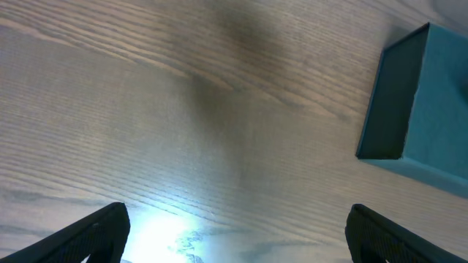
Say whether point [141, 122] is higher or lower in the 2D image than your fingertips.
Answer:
higher
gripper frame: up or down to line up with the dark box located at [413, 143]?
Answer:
down
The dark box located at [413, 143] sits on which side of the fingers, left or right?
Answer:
right
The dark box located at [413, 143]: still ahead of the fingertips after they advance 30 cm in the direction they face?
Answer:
no
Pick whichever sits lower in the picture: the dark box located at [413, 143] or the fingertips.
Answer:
the fingertips
